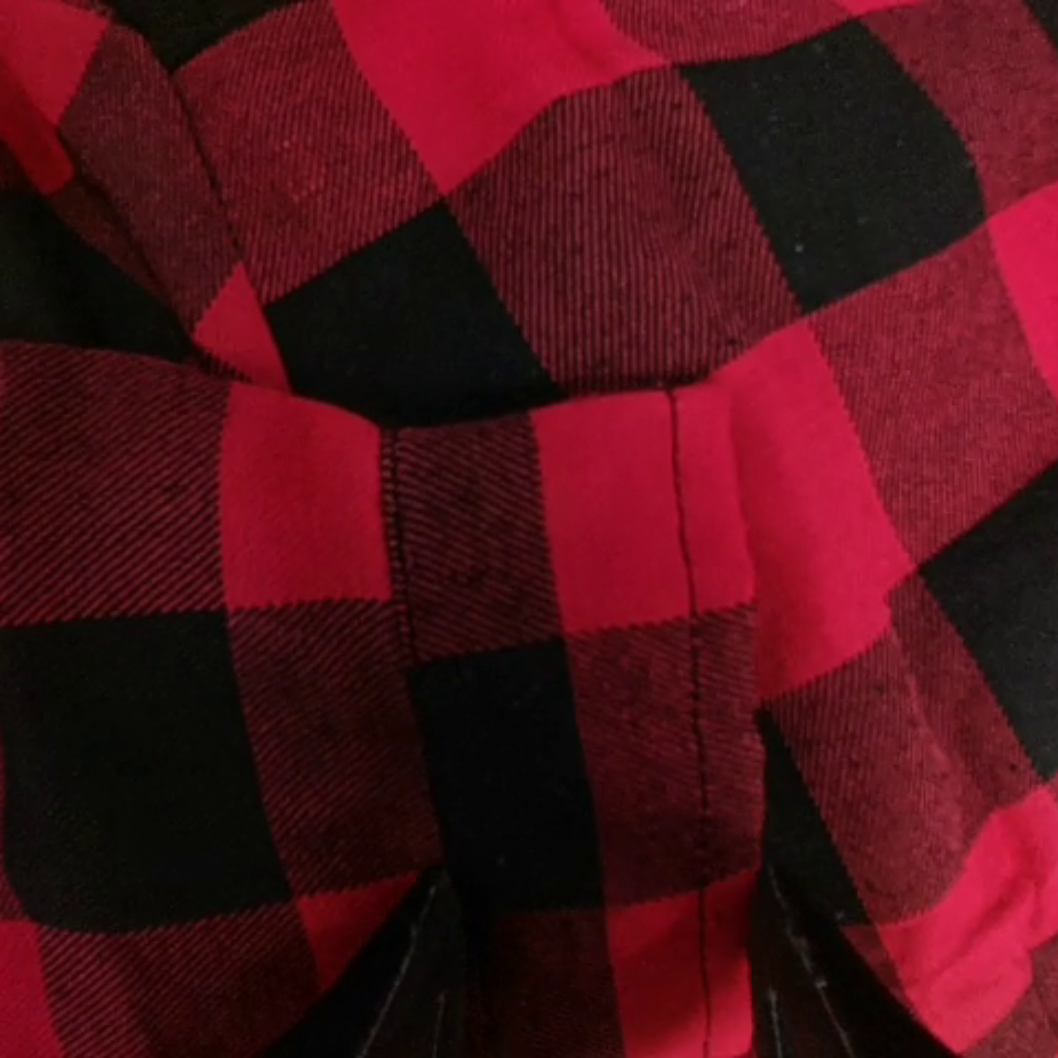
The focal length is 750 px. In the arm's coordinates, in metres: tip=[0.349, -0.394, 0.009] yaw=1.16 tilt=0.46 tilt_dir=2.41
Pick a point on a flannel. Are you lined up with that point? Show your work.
Flannel: at (613, 527)
Where the gripper would land: (606, 899)
Gap right in the image ≈ 0.000 m
Gap up in the image ≈ 0.051 m
Image right, in the arm's axes = (cos(yaw), sin(yaw)) = (cos(1.16), sin(1.16)) = (0.399, 0.917)
Image up, in the arm's axes = (-sin(yaw), cos(yaw)) = (-0.917, 0.399)
Move = gap right * image right + gap up * image up = 0.000 * (0.399, 0.917) + 0.051 * (-0.917, 0.399) = (-0.047, 0.020) m
New position = tip + move = (0.349, -0.394) + (-0.047, 0.020) = (0.302, -0.374) m
Distance to move = sqrt((-0.047)^2 + 0.020^2) = 0.051 m
Lined up (within 0.02 m)? 0.051 >= 0.02, so no
